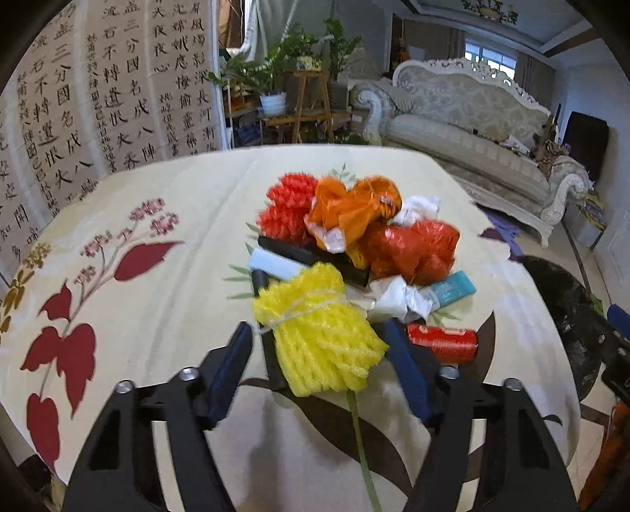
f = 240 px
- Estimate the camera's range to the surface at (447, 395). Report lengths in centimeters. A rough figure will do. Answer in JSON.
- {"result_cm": 6}
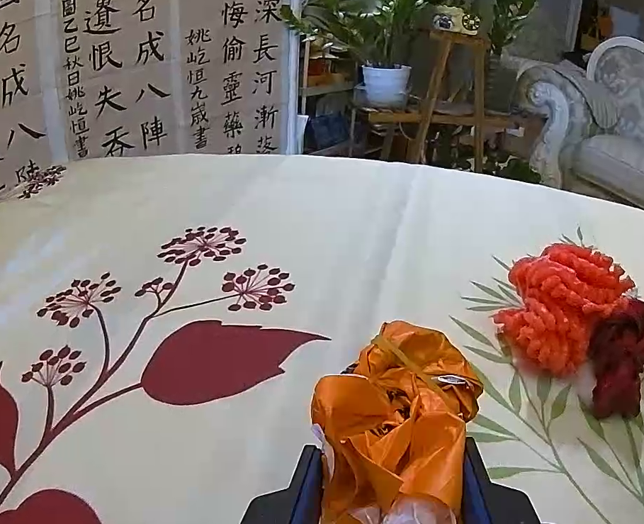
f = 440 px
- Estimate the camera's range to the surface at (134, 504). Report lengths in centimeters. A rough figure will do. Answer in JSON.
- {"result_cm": 13}
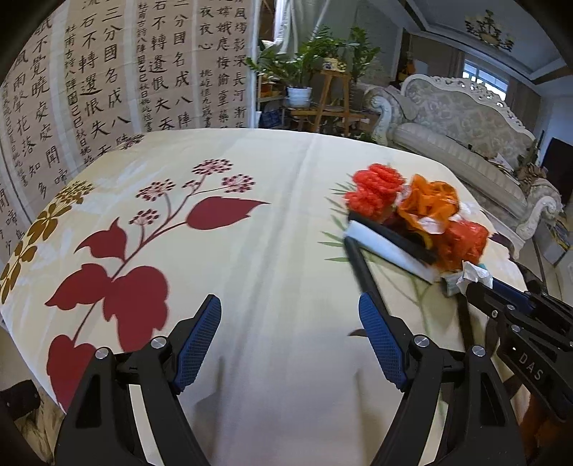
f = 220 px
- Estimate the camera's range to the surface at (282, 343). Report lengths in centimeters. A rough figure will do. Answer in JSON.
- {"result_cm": 13}
